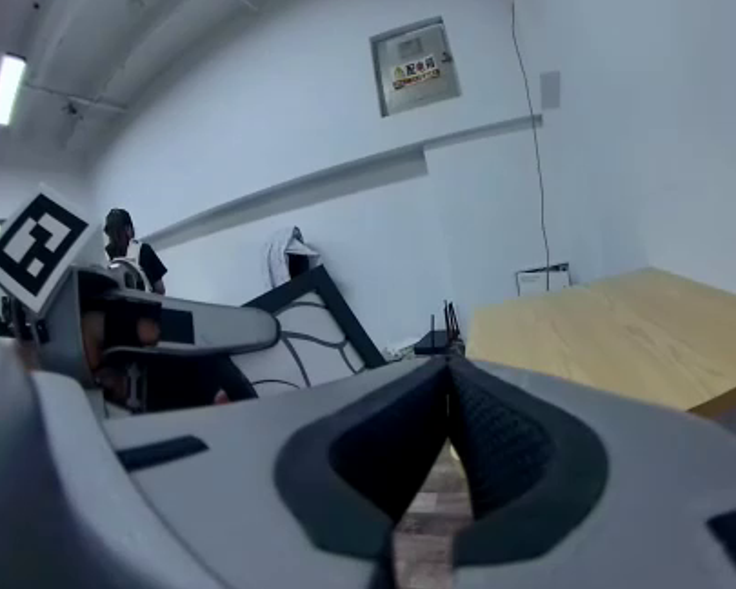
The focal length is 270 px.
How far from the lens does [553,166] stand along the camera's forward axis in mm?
1024

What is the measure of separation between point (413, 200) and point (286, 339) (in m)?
1.41

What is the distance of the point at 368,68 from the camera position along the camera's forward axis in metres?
1.25

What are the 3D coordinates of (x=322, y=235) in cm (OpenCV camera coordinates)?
(-29.7, -36.6, 176.5)

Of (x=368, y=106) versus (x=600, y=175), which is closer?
(x=600, y=175)

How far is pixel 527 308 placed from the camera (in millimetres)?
663

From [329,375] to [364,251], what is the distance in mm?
1482

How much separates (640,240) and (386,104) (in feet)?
4.62

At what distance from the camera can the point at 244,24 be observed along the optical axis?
1576 millimetres

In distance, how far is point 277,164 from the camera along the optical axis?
1655 mm

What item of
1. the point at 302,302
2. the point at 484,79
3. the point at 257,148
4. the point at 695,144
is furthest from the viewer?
the point at 257,148

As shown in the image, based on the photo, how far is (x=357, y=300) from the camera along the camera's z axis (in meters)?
1.77

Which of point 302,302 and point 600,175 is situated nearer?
point 302,302

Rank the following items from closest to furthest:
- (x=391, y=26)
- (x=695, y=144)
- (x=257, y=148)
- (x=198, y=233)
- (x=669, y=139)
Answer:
(x=695, y=144) < (x=669, y=139) < (x=391, y=26) < (x=257, y=148) < (x=198, y=233)

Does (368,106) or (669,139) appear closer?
(669,139)

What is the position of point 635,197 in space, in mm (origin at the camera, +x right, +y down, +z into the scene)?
(807, -260, 543)

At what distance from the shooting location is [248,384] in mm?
182

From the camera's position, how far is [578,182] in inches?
36.37

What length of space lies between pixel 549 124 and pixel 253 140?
6.122ft

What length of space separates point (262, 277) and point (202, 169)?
3.569 feet

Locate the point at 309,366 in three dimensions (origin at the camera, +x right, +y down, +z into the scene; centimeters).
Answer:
(-4.3, 5.3, 21.1)

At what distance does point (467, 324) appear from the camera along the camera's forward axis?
56.55 inches

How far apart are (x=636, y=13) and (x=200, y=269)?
9.982 feet
